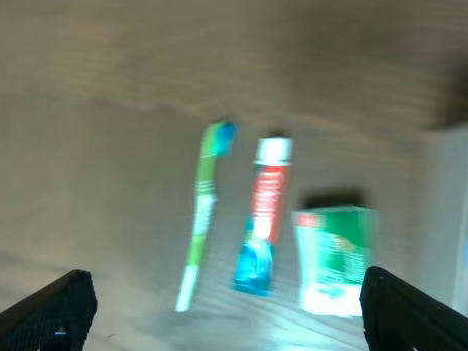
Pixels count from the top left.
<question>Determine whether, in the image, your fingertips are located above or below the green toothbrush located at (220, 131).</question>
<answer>The fingertips appear below the green toothbrush located at (220, 131) in the image.</answer>
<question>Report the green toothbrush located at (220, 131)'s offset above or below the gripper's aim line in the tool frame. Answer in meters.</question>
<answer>You'd move 0.04 m down.</answer>
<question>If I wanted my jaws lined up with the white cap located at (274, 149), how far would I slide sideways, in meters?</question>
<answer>0.05 m to the right, more or less.</answer>
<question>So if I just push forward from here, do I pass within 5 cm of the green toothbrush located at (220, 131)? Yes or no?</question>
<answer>Yes.</answer>
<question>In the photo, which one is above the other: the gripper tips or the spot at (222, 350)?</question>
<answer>The gripper tips appear above the spot at (222, 350) in the photo.</answer>
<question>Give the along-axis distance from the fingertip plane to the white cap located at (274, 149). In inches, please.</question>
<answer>Around 8 in forward.</answer>
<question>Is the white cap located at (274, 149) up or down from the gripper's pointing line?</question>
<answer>It's down.</answer>
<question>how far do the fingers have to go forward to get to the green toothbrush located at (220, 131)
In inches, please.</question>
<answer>It's 9 in.</answer>
